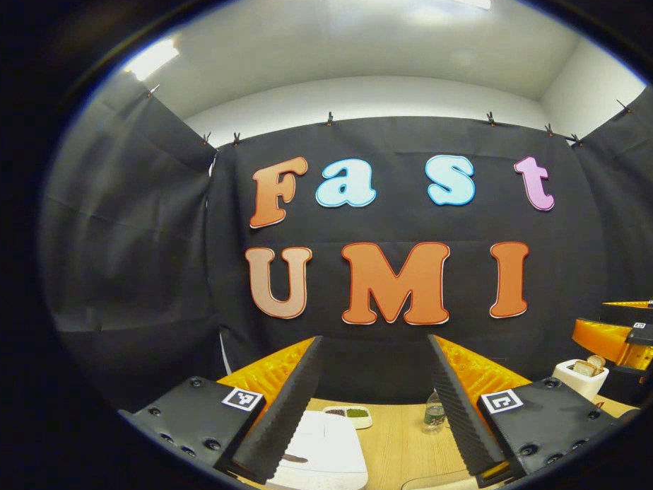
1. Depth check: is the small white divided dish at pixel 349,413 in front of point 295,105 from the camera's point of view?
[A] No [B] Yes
B
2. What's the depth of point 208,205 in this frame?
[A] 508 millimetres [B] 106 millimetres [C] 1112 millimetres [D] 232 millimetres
C
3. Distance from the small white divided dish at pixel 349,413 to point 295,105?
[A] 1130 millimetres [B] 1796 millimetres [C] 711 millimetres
B
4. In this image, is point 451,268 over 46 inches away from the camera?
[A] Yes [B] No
B
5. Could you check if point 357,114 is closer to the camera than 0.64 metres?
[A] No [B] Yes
A
